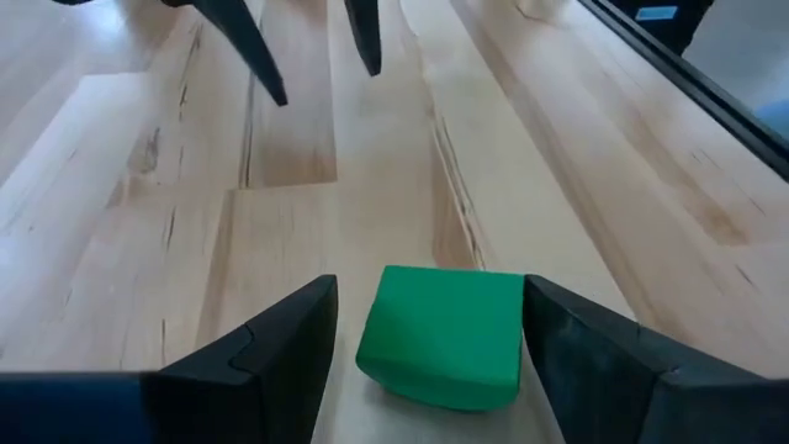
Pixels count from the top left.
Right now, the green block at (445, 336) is 17 mm from the gripper tips.
